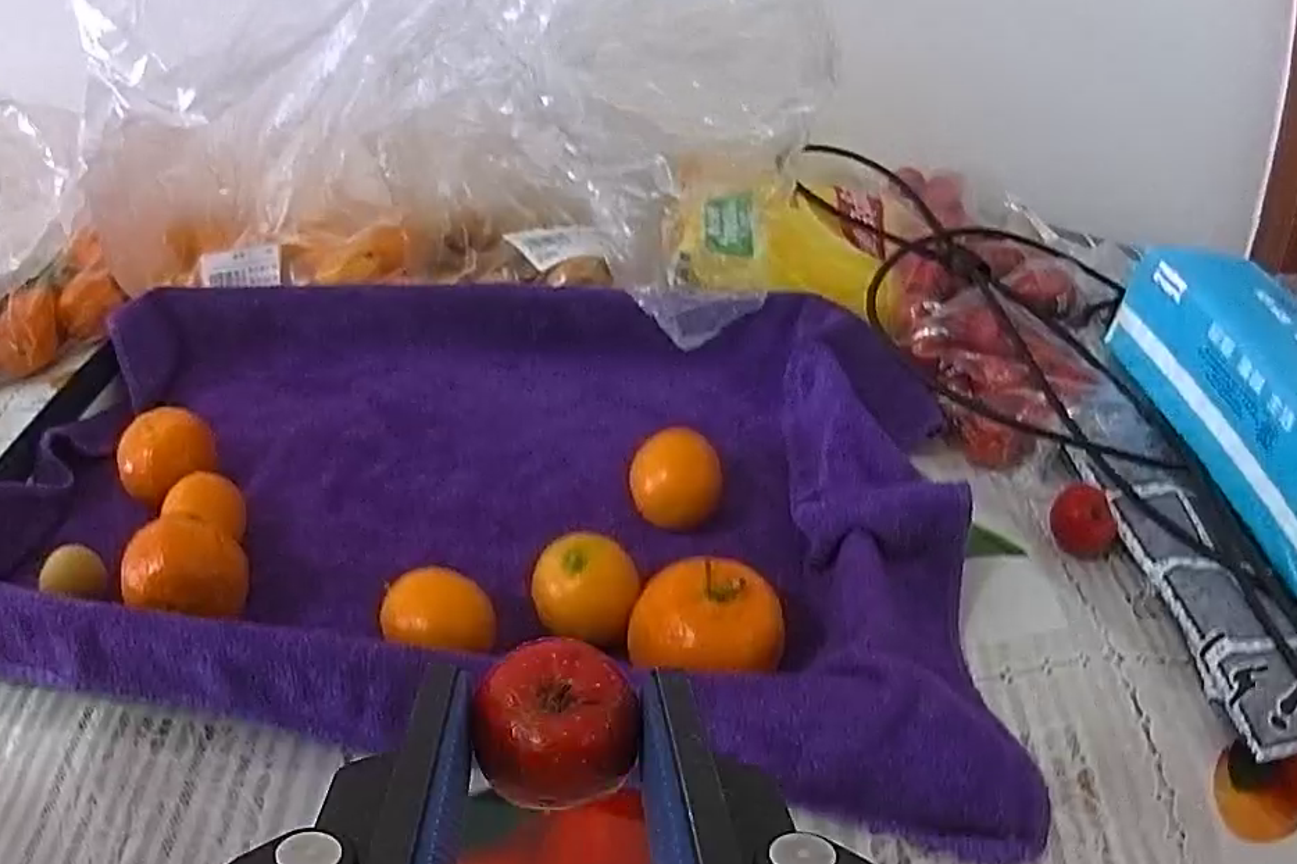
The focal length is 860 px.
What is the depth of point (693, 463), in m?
0.284
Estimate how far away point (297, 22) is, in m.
0.235
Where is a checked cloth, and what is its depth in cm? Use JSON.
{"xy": [1235, 628], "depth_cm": 22.0}
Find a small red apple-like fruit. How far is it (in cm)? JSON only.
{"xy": [557, 721], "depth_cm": 10.6}
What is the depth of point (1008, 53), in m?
0.406
